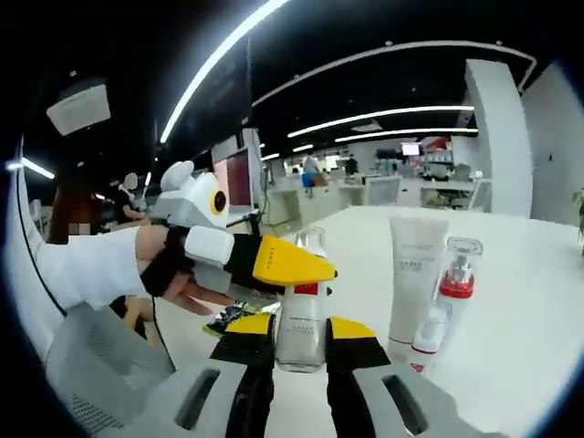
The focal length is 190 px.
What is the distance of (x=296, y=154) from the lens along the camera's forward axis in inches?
199.23

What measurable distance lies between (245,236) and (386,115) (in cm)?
523.9

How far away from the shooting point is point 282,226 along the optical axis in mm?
3809

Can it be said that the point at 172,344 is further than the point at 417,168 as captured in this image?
No

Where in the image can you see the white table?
(520, 301)

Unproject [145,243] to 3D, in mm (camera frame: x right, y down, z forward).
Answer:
(-139, 13, 128)

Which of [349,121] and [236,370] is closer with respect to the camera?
[236,370]

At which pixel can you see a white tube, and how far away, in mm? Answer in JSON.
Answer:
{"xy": [413, 279], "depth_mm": 167}

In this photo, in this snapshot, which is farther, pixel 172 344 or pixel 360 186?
pixel 360 186

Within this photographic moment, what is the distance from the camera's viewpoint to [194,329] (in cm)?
29.3

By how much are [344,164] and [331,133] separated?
93.4cm

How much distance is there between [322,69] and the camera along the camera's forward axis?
2.251 m

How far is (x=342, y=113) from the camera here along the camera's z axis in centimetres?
411.4

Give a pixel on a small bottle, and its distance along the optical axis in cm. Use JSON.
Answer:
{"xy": [427, 336], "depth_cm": 12.5}

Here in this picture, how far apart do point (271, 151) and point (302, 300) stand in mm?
5534

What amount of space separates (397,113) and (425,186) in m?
3.035

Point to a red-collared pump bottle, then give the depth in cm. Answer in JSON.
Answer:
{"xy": [453, 287], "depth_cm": 13.5}

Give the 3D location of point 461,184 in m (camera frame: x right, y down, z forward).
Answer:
(2.187, -0.598, 1.969)

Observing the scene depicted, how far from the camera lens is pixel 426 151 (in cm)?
401.4

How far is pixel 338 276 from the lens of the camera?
1.447 ft

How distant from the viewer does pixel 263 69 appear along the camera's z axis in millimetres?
2207
